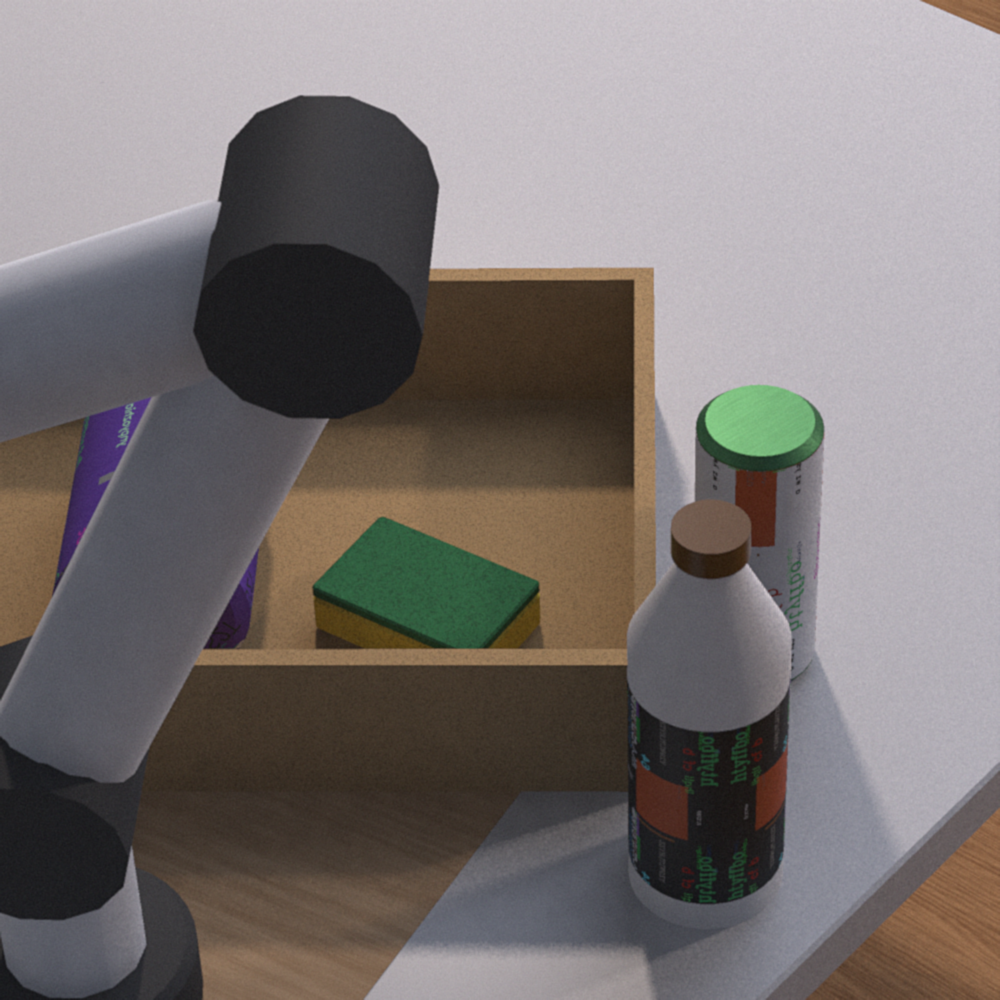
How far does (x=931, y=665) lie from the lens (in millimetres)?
1487

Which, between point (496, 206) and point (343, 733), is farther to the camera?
point (496, 206)

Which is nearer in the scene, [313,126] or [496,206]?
[313,126]

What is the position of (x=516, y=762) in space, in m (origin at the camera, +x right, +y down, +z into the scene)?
(0.007, 0.109, 1.426)

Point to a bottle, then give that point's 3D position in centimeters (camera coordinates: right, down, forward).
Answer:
(708, 729), at (7.9, 8.7, 130.3)

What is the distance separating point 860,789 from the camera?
4.704ft

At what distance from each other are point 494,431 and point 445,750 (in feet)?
0.75

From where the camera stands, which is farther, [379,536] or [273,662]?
[379,536]

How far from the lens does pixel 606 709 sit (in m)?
1.40

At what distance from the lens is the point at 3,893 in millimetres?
1260

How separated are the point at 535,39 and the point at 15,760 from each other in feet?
2.41

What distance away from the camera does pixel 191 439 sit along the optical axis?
3.696ft

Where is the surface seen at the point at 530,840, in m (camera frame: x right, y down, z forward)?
(0.013, 0.141, 1.418)

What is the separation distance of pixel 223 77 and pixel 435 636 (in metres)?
0.48

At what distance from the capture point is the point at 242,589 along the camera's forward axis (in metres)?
1.45

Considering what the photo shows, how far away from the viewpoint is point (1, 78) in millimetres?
1839

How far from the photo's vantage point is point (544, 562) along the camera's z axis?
1.54 metres

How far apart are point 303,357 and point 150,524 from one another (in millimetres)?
106
